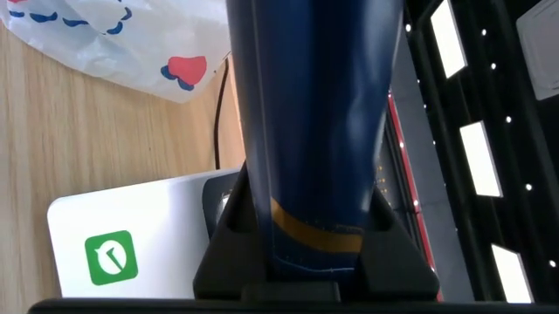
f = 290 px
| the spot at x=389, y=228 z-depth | 79 mm |
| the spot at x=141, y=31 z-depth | 144 mm |
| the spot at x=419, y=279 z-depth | 65 mm |
